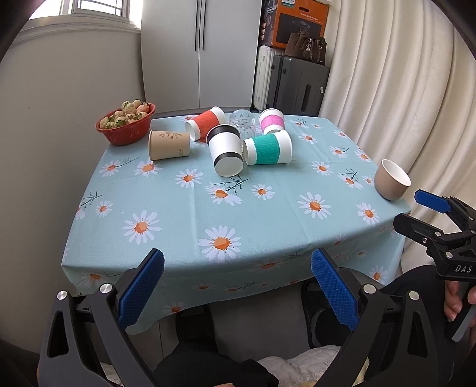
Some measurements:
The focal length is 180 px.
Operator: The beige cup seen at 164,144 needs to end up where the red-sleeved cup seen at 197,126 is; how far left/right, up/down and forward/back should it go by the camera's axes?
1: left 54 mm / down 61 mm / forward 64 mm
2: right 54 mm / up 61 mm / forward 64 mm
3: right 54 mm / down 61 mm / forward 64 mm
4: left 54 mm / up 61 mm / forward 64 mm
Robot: 2
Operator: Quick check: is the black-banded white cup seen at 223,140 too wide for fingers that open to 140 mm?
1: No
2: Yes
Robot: 1
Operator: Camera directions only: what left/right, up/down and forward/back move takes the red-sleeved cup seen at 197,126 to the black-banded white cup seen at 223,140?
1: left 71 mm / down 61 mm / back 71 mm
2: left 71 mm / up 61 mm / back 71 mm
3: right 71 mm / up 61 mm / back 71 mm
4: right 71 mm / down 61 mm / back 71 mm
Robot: 4
